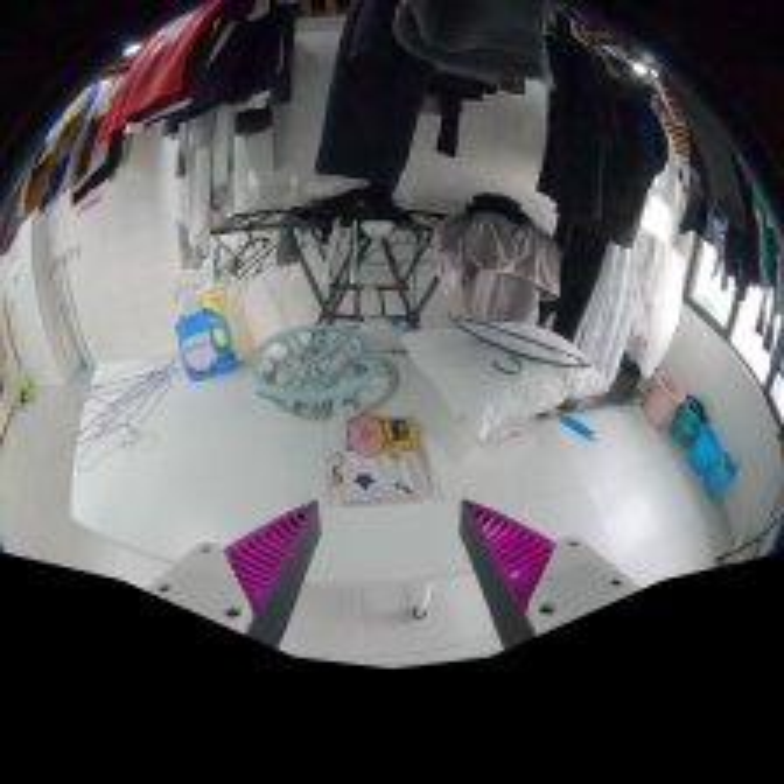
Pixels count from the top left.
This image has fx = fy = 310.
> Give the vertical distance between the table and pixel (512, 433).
Roughly 0.7 inches
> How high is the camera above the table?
Roughly 17.9 inches
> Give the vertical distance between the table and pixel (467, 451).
Roughly 0.0 inches
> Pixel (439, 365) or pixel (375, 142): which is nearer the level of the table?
Pixel (439, 365)
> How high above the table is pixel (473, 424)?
Roughly 2.6 inches
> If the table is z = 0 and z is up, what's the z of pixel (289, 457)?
Roughly 0.0 inches
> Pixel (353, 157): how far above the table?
Roughly 19.8 inches
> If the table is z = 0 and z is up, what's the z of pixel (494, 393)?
Roughly 4.5 inches
